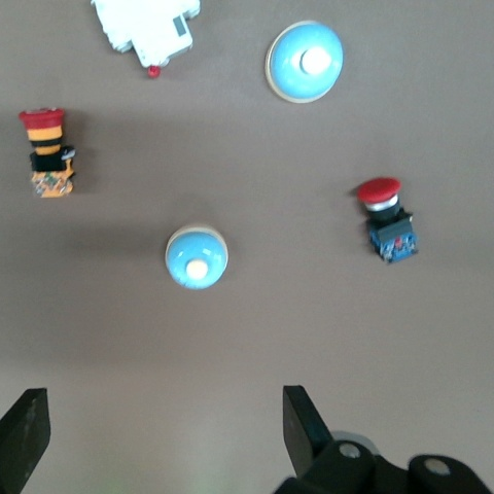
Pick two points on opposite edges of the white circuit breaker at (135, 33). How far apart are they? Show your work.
True size ≈ 6.8 cm
Endpoints: (104, 33), (190, 33)
Size in pixels = 190 - 104 = 86 px
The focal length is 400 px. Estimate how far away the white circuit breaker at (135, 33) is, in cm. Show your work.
Depth = focal length × true size / size in pixels = 400 × 6.8 / 86 = 31.6 cm
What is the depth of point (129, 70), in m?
0.354
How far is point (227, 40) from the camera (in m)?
0.344
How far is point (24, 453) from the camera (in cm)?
12.7
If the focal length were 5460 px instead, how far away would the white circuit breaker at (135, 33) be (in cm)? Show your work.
Depth = focal length × true size / size in pixels = 5460 × 6.8 / 86 = 431.7 cm
